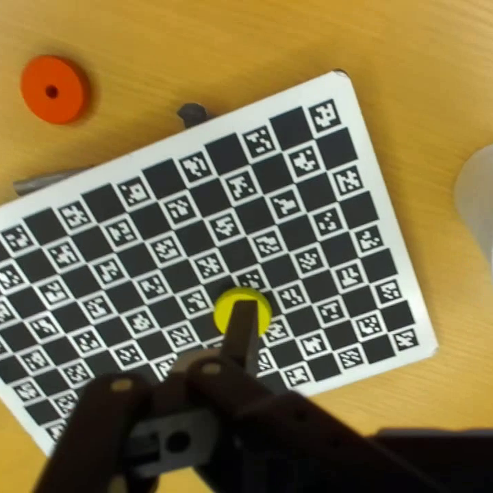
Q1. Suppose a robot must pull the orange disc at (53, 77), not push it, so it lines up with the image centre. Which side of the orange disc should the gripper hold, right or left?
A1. Right.

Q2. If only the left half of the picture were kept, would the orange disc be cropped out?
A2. No.

